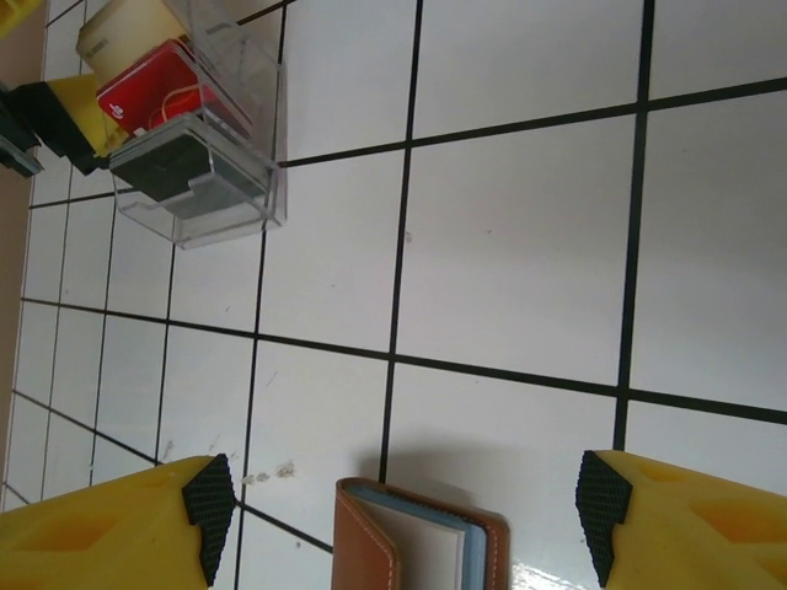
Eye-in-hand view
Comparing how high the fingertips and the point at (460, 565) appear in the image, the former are higher.
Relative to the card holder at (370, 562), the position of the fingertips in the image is higher.
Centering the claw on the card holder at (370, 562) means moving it 0.011 meters to the left and 0.105 meters down.
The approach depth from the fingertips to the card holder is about 0.056 meters.
